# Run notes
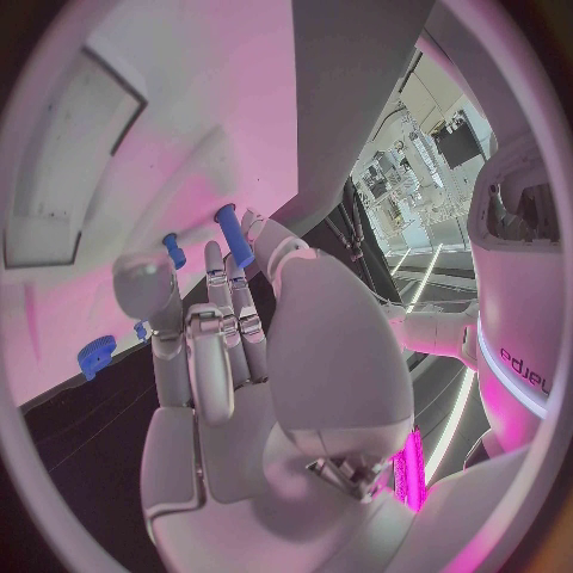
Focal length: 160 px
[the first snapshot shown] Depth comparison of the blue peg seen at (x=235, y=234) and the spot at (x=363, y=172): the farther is the spot at (x=363, y=172).
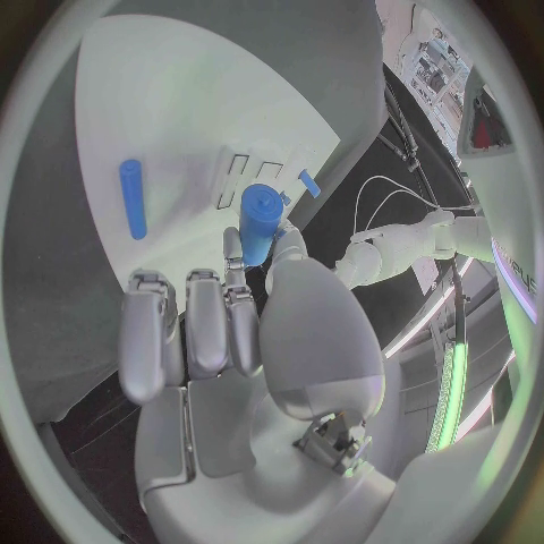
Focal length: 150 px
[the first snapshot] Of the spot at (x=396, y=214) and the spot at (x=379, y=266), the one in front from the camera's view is the spot at (x=379, y=266).
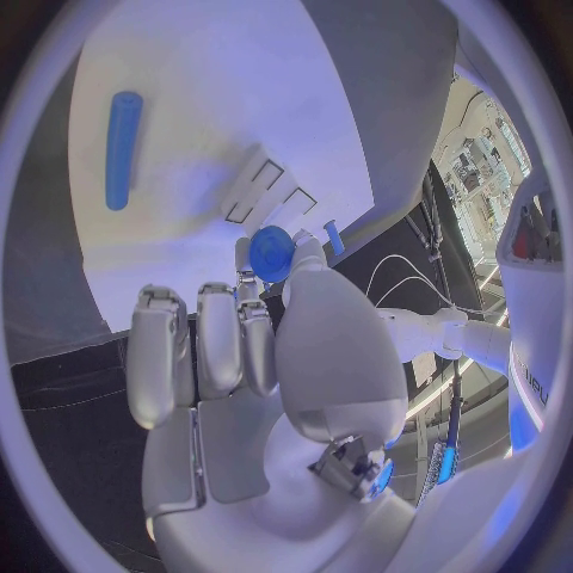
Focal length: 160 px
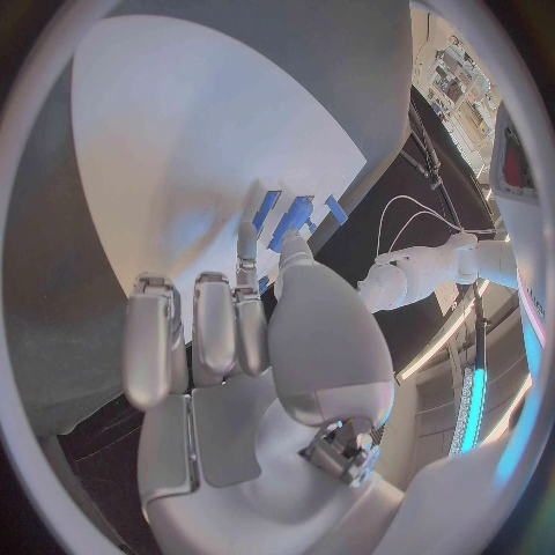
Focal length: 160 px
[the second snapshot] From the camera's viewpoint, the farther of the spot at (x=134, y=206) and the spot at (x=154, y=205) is the spot at (x=154, y=205).
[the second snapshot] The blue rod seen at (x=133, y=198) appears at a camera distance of 6.9 centimetres.
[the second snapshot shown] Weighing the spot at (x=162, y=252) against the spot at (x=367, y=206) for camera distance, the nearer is the spot at (x=162, y=252).
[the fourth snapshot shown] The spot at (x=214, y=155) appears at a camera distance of 7.2 centimetres.
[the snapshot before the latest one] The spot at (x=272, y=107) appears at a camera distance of 7.1 centimetres.
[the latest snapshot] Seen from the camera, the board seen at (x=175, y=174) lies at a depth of 6.4 centimetres.
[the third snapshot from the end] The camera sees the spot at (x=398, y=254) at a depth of 29.9 centimetres.
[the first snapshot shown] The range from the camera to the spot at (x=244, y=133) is 8.0 centimetres.
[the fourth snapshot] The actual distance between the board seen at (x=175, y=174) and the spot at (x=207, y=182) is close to 2.2 centimetres.
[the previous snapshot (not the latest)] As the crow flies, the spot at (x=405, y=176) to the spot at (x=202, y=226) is 33.2 centimetres.
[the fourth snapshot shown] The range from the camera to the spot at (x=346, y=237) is 73.1 centimetres.
